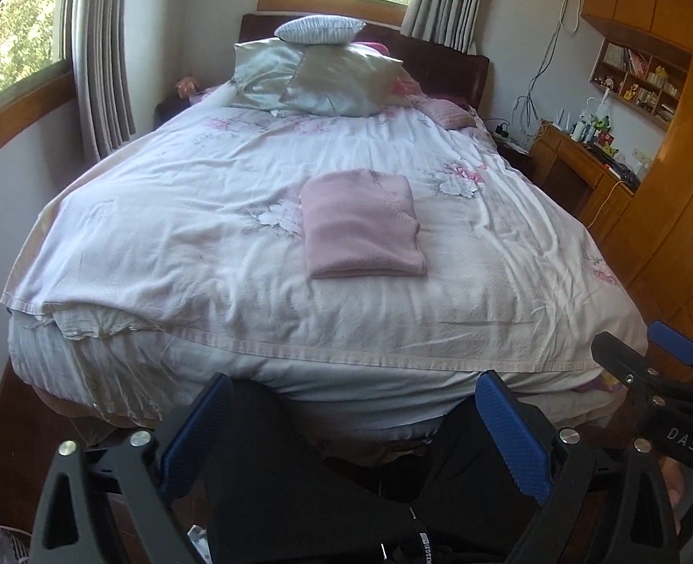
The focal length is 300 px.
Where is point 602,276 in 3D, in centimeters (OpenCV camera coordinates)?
(79.3, -2.1, 68.7)

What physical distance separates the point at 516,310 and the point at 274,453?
0.51m

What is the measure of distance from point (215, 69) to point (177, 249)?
2.08m

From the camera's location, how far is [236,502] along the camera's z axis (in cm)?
27.4

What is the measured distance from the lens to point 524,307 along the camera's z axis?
1.787 feet

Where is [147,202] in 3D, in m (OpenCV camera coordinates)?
(-0.427, -0.171, 0.529)

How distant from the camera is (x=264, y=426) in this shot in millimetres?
388

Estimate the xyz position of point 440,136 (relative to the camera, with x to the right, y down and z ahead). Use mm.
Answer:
(413, -647, 1186)

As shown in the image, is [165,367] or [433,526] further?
[165,367]

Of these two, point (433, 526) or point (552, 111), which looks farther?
point (552, 111)

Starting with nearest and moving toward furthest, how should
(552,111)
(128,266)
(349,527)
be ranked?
(349,527)
(128,266)
(552,111)

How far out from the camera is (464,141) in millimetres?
1218

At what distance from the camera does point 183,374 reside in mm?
446

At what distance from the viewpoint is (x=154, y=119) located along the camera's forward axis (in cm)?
156.6

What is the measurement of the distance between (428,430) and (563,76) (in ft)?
9.58

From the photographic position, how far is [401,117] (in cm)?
123.6

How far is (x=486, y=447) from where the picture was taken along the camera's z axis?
0.39 meters

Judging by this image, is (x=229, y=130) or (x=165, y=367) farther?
(x=229, y=130)

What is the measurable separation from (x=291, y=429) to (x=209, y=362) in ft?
0.55

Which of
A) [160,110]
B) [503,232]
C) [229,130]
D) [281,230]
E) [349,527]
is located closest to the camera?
[349,527]

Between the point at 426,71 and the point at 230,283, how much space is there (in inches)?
82.37

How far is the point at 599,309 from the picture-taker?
0.58 metres

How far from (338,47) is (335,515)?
5.129ft
